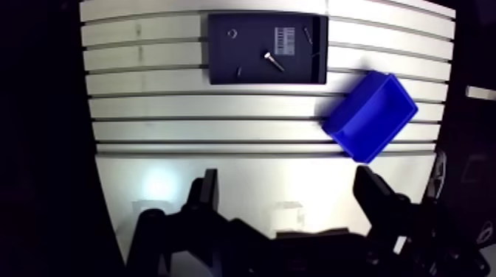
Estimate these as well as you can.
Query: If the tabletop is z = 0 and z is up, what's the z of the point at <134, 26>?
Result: 0.0 centimeters
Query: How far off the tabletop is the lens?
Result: 51.9 centimeters
